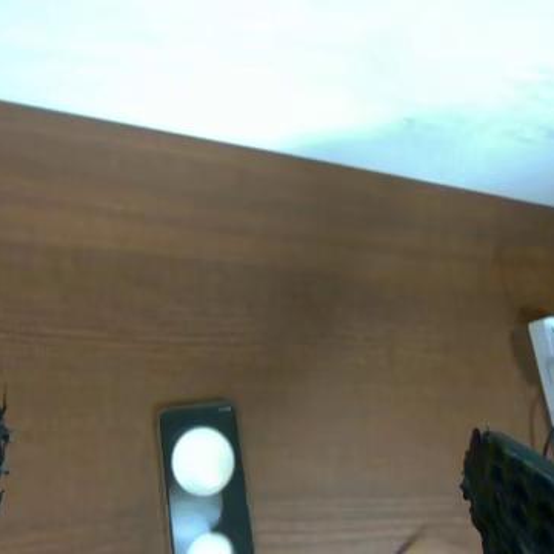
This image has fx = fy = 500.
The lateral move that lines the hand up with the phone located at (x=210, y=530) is 2.8 centimetres to the left.
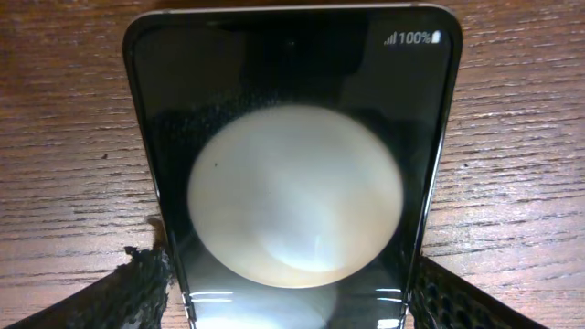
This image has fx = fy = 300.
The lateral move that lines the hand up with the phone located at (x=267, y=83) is 0.5 centimetres to the left.
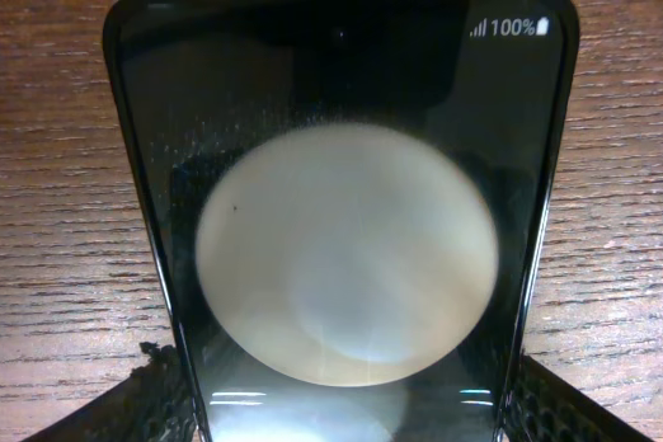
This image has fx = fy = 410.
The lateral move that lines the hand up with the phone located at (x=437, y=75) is 1.3 centimetres to the right.
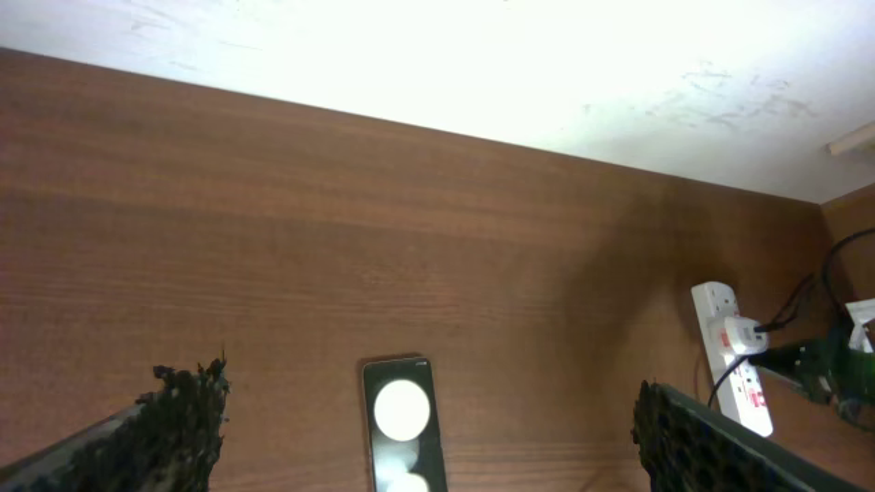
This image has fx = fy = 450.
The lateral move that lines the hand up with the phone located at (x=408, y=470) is 2.8 centimetres to the left.
